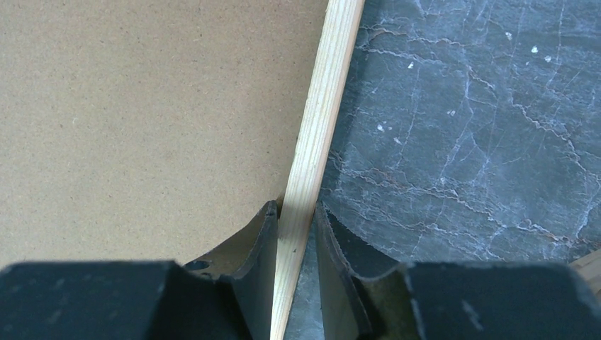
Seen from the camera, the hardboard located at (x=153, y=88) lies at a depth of 16 cm.
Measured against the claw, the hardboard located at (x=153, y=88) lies left.
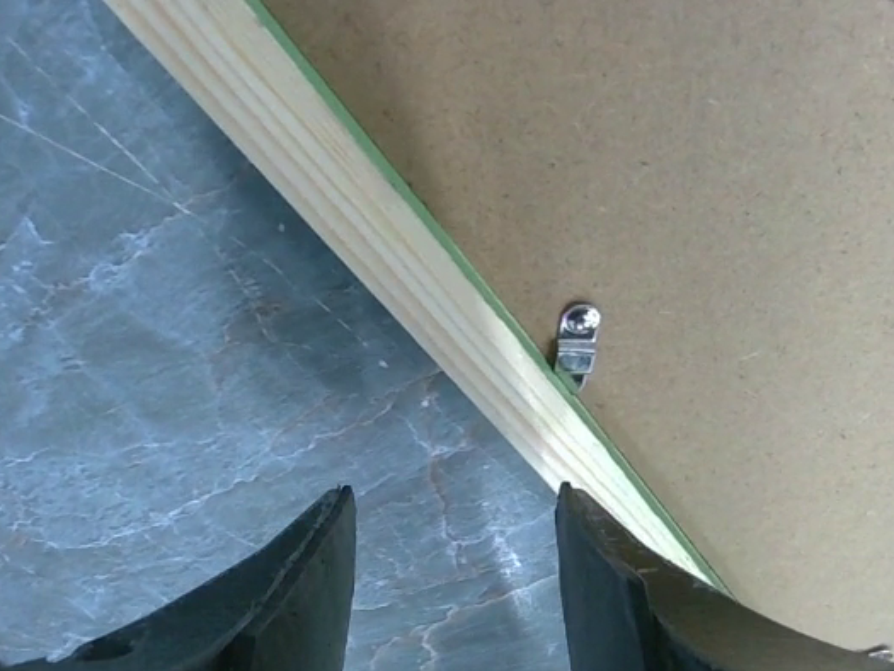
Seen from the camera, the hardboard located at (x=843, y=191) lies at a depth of 14 cm.
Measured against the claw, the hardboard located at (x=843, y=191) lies right.
